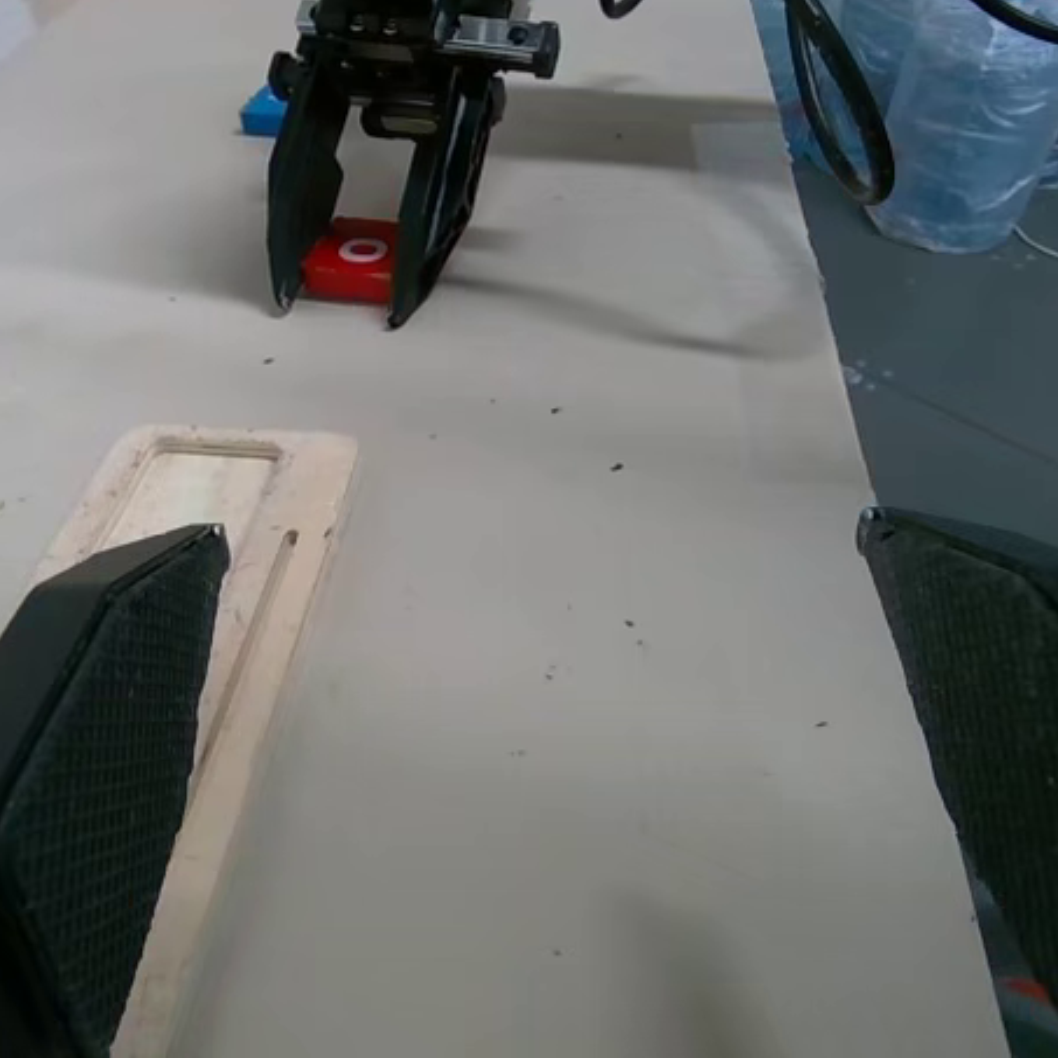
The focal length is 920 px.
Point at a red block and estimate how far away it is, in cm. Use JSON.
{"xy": [349, 269], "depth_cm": 27.1}
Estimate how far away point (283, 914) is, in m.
0.147
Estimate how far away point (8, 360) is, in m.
0.259
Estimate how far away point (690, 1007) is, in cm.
13.4
